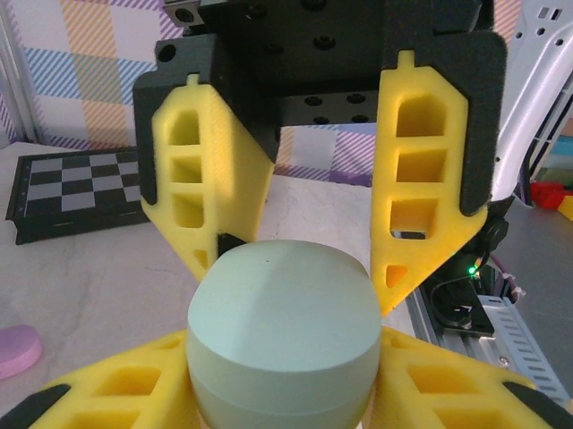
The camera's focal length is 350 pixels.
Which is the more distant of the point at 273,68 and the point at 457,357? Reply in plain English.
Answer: The point at 273,68 is deeper.
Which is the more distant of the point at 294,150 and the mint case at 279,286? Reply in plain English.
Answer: The point at 294,150 is deeper.
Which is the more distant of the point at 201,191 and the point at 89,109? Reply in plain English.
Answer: The point at 89,109 is deeper.
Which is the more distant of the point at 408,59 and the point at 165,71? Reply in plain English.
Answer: The point at 165,71 is deeper.
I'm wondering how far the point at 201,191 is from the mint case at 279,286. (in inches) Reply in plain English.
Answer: The distance is about 1.5 inches.
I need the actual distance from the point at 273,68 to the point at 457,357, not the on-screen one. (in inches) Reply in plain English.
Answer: I'd say 4.0 inches.
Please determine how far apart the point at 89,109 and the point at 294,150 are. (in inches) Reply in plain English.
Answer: Close to 16.9 inches.
